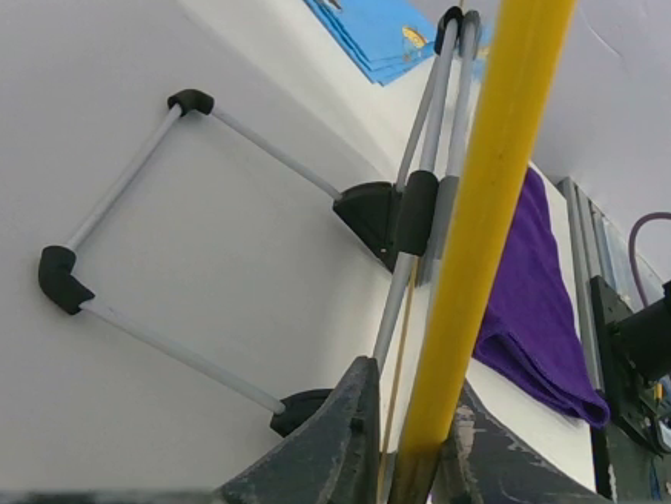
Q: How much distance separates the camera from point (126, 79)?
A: about 33.2 cm
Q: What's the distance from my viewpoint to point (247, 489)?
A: about 7.7 cm
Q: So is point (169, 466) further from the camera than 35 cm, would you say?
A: no
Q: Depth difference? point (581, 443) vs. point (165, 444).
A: about 21.0 cm
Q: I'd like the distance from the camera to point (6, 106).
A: about 27.4 cm
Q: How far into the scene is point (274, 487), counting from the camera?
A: about 7.6 cm
